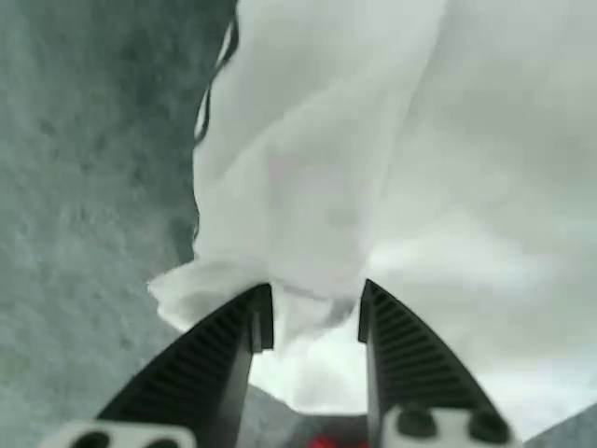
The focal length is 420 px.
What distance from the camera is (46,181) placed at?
0.466 feet

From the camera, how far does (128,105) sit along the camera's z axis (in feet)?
0.44

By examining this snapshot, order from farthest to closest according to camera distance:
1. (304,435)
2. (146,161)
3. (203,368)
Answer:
1. (304,435)
2. (146,161)
3. (203,368)

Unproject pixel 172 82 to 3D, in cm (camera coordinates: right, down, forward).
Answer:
(-3.6, -4.2, 13.1)

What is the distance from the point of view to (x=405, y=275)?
0.474 ft

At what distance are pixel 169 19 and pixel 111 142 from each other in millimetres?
42

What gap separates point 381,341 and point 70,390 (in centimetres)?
14.4

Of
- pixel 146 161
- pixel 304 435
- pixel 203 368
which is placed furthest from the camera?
pixel 304 435

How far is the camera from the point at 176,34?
0.12 meters

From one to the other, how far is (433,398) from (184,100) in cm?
10.7

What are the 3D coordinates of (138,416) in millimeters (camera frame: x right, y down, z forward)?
(-28, 37, 80)

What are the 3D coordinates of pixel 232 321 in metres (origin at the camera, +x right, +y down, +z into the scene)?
(-0.015, 0.027, 0.114)

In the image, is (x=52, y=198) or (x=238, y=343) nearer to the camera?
(x=238, y=343)

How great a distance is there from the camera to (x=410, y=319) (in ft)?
0.36

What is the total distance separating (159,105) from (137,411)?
9.0cm

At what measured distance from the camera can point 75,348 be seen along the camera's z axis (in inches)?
6.65

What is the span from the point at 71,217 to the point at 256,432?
0.395 ft

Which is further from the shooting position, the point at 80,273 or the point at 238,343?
the point at 80,273

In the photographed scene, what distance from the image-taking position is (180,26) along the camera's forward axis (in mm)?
124

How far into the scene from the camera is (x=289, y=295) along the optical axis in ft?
0.46

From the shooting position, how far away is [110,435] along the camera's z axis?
7.0 centimetres
